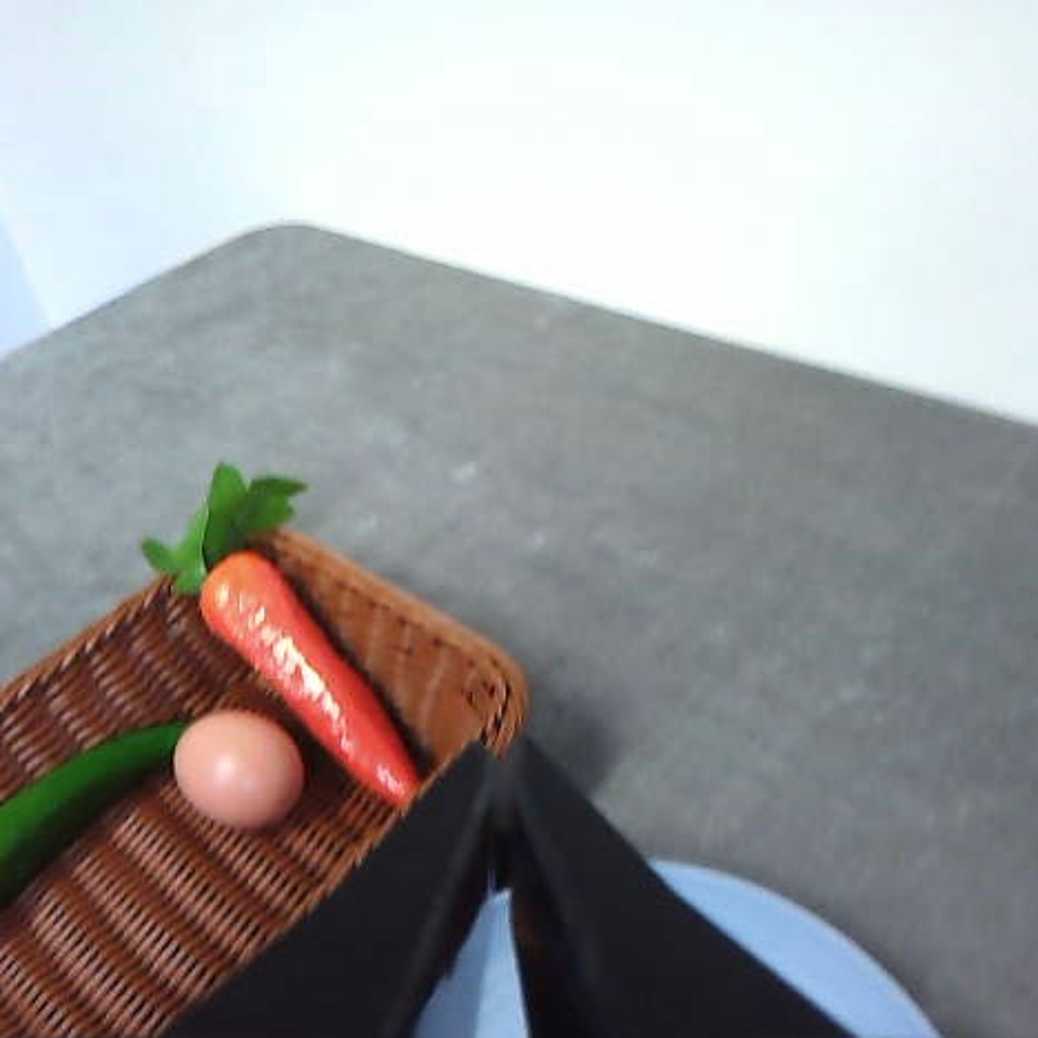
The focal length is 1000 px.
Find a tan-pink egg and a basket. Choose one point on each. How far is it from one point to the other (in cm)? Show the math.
Tan-pink egg: pixel (236, 759), depth: about 40.2 cm
Basket: pixel (165, 899), depth: about 39.6 cm
Offset across the image: about 6.0 cm
Depth offset = 40.2 - 39.6 = 0.6 cm
Total distance = sqrt(offset across the image^2 + depth offset^2) = sqrt(6.0^2 + 0.6^2) = 6.0 cm
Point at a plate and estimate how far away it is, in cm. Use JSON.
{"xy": [870, 1003], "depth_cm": 31.7}
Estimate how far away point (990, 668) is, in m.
0.447
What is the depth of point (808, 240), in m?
0.613
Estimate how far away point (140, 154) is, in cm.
107.2
